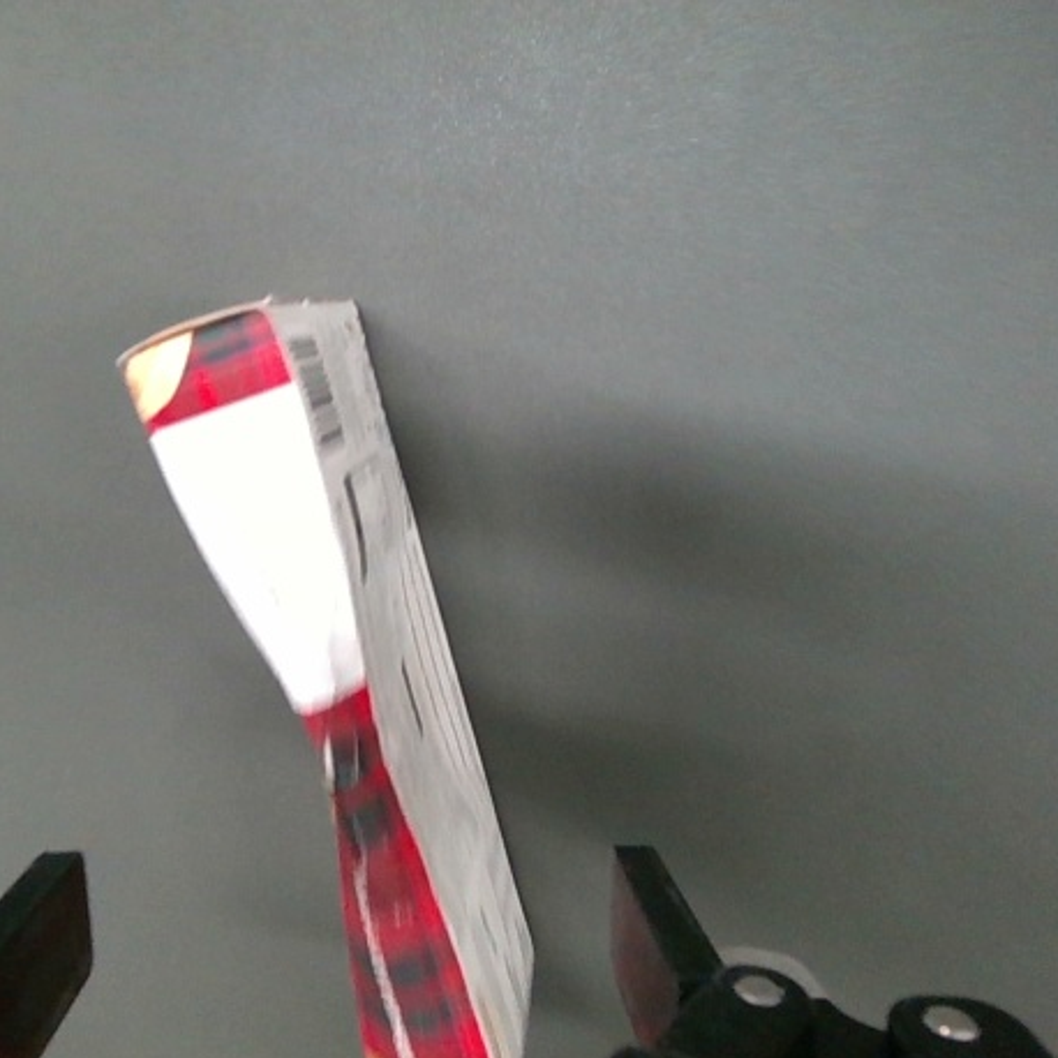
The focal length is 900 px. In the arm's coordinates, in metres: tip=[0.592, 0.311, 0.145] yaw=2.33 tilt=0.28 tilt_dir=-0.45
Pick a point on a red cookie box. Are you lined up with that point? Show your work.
Red cookie box: at (416, 694)
Spot straight below the gripper: (483, 611)
Gap right in the picture ≈ -0.014 m
Gap up in the picture ≈ -0.017 m
Picture right, in the arm's axes = (cos(yaw), sin(yaw)) = (cos(2.33), sin(2.33)) = (-0.688, 0.725)
Picture up, in the arm's axes = (-sin(yaw), cos(yaw)) = (-0.725, -0.688)
Move = gap right * picture right + gap up * picture up = -0.014 * (-0.688, 0.725) + (-0.017) * (-0.725, -0.688) = (0.022, 0.002) m
Target = tip + move = (0.592, 0.311) + (0.022, 0.002) = (0.614, 0.313) m
Distance to move = sqrt(0.022^2 + 0.002^2) = 0.022 m
Lined up (within 0.02 m)? 0.022 >= 0.02, so no
